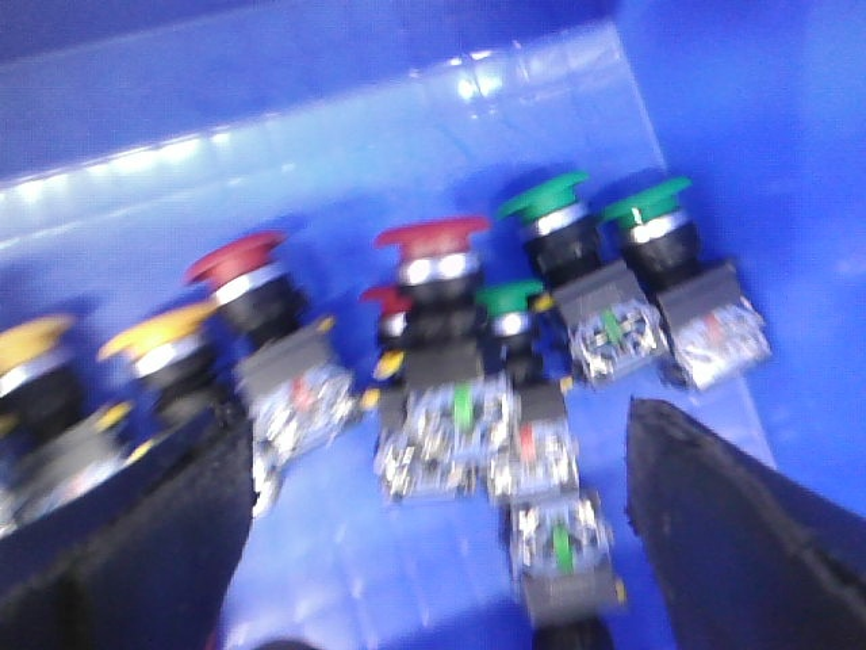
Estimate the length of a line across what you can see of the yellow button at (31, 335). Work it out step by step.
Real size ≈ 1.1 cm
Opposite edges: (26, 324), (40, 355)
Size in pixels = √((40 - 26)² + (355 - 324)²) = 34 px
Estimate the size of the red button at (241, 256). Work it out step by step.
Real size ≈ 3.6 cm
Opposite edges: (191, 282), (284, 235)
Size in pixels = √((284 - 191)² + (282 - 235)²) = 104 px
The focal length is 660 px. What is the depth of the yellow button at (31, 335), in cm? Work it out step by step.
Distance from the camera = focal length × real size / size in pixels = 660 × 1.1 / 34 = 21.4 cm
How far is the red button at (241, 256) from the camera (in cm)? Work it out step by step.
Distance from the camera = focal length × real size / size in pixels = 660 × 3.6 / 104 = 22.8 cm
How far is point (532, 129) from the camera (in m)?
0.283
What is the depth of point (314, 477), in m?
0.257
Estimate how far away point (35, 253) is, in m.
0.251
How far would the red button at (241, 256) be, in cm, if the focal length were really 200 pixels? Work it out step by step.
Distance from the camera = focal length × real size / size in pixels = 200 × 3.6 / 104 = 6.9 cm
